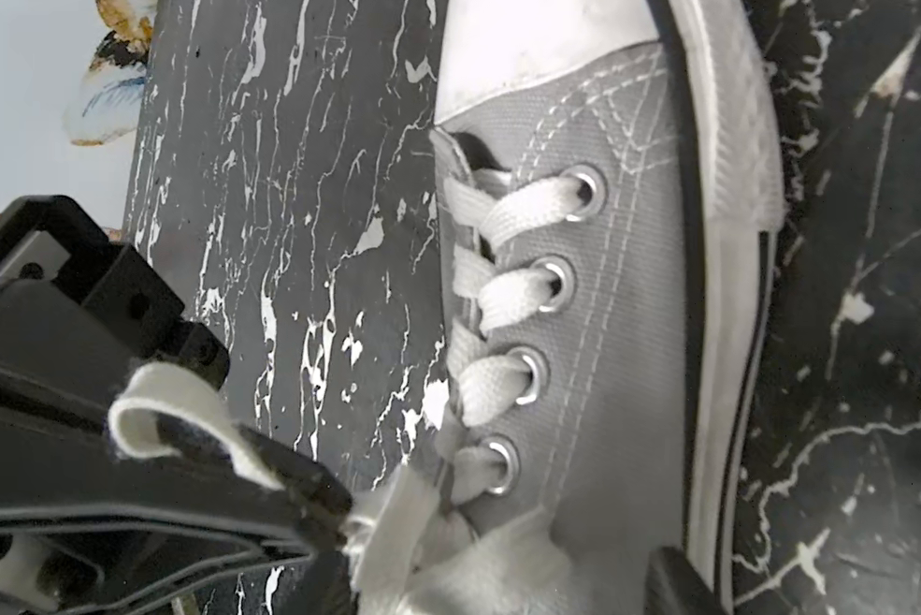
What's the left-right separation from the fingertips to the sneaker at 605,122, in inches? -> right 0.5in
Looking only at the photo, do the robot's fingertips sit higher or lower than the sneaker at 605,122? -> lower
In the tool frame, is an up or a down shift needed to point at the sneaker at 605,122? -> up
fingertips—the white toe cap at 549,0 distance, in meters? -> 0.096m
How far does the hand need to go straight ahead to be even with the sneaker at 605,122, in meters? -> 0.049m
